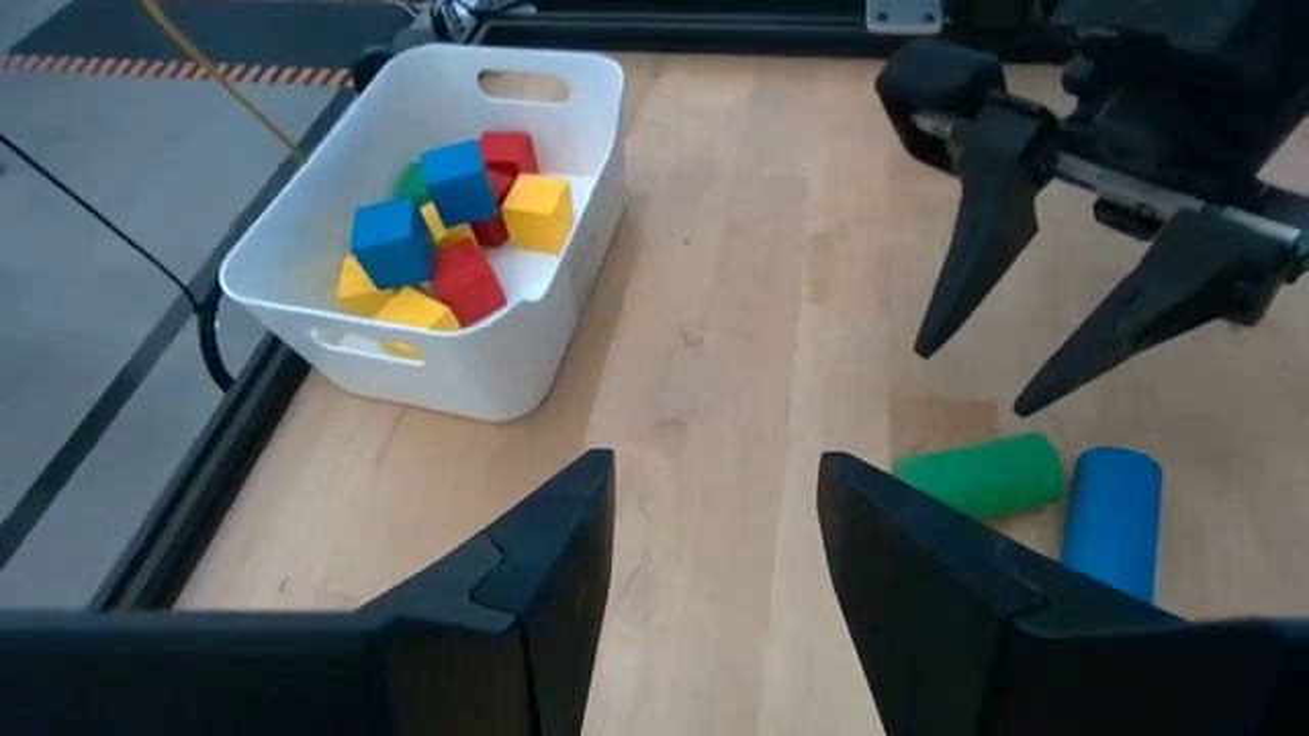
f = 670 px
If this image were rotated 180 degrees, on which side of the blue cylinder near (1111, 530) would the light blue cube near (453, 164) be, right or left? Answer: right
Would a person facing the camera see the green cylinder near (997, 479) to the left of the light blue cube near (453, 164)? Answer: yes
Which of the light blue cube near (453, 164) or the blue cylinder near (1111, 530) leaves more empty space between itself and the bottom of the image? Answer: the light blue cube
